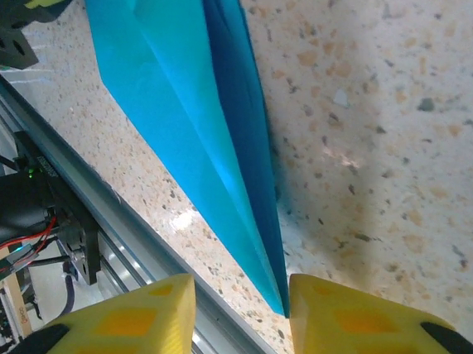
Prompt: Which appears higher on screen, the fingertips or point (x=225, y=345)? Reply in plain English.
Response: The fingertips are higher in the picture.

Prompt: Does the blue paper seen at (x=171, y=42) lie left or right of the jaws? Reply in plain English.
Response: For the blue paper seen at (x=171, y=42), it's left.

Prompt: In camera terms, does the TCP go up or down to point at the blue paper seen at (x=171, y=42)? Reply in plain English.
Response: Go up.

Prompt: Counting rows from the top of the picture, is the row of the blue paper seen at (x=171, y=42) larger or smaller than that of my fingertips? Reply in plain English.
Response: The row number is smaller for the blue paper seen at (x=171, y=42).

